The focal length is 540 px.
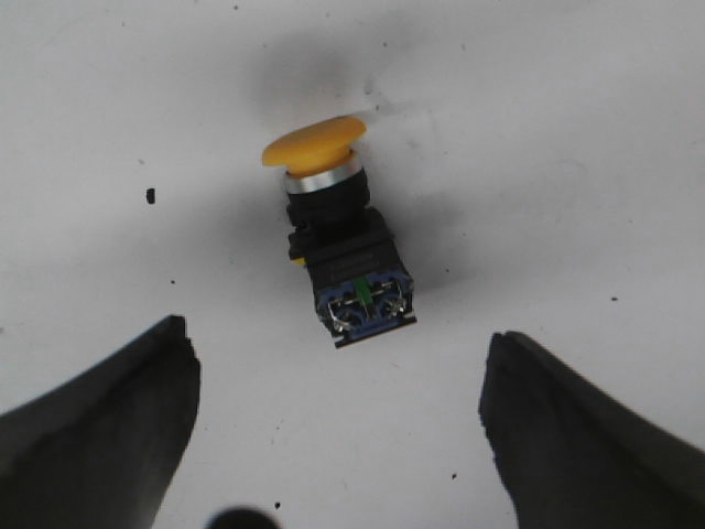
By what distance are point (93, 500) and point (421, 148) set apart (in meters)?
0.16

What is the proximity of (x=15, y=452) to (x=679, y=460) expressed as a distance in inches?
3.17

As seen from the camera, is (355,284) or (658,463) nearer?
(658,463)

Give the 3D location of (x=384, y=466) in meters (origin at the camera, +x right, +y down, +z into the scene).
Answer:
(0.014, 0.098, 0.236)

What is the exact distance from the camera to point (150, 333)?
0.344 feet

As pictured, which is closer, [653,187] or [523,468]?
[523,468]

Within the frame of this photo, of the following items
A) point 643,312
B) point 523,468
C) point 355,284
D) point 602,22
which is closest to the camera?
point 523,468

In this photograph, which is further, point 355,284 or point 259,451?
point 259,451

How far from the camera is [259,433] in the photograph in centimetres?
22.6

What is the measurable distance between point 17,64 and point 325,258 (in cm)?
12.7

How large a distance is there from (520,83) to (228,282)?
13.7 cm

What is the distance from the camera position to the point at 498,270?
223 millimetres

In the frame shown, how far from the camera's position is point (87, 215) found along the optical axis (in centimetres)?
20.1

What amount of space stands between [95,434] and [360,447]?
0.17 metres

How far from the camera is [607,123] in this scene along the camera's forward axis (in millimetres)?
216

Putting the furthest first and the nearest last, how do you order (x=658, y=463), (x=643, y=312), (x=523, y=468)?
(x=643, y=312), (x=523, y=468), (x=658, y=463)

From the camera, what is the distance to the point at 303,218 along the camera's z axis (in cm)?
18.4

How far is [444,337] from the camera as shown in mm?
227

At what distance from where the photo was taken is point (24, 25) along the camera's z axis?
18.8 cm

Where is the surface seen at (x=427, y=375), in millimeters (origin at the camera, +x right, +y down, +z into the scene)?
(32, 57, 229)

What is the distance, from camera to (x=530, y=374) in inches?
3.70

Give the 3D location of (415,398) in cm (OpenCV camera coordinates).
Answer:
(2.7, 6.7, 23.1)

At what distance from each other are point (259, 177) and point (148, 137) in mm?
42
